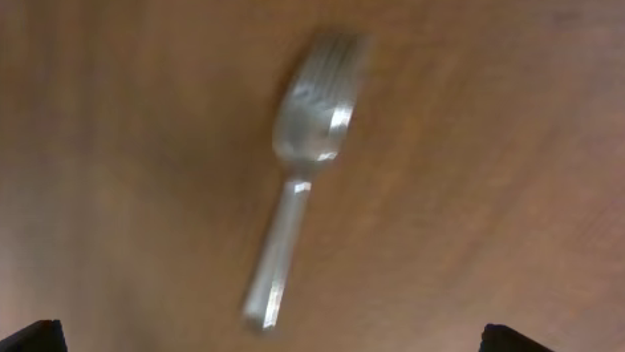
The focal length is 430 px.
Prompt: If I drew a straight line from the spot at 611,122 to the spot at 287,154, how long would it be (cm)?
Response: It comes to 13.1 cm.

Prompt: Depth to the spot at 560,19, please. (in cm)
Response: Looks like 16.3 cm.

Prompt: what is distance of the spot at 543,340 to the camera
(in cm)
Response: Roughly 20.9 cm from the viewpoint.

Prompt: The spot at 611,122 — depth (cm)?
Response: About 17.0 cm from the camera.

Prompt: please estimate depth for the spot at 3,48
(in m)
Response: It's 0.254 m away.

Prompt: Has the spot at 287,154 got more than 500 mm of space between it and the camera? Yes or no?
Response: no

